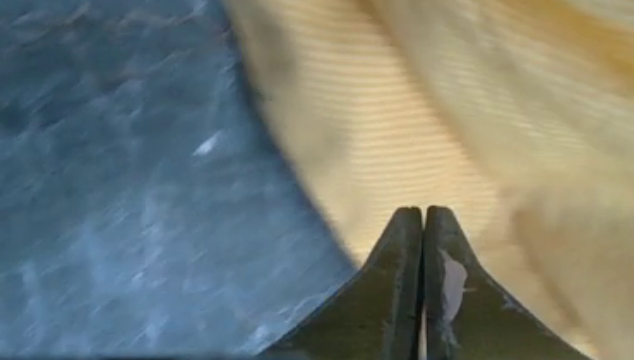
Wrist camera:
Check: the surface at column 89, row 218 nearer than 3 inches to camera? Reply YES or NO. NO
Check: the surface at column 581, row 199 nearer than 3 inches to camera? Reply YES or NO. NO
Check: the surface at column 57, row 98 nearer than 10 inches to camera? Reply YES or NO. YES
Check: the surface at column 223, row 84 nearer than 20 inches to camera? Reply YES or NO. YES
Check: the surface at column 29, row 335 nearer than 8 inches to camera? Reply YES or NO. YES
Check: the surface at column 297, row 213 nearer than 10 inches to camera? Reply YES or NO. YES
